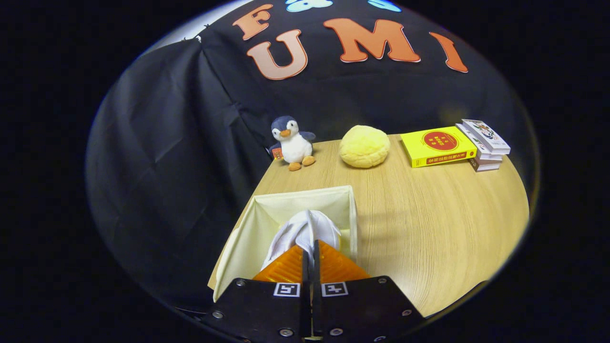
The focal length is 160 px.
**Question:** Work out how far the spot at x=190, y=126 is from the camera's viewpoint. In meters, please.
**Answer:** 0.61 m.

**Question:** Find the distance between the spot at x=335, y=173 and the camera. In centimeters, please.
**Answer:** 52 cm.

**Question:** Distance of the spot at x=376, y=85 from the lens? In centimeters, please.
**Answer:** 51 cm.

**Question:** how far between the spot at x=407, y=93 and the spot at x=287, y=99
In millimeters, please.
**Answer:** 576 mm.

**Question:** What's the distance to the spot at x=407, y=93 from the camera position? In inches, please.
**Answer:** 19 in.

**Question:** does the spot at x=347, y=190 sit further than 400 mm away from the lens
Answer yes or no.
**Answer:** No.

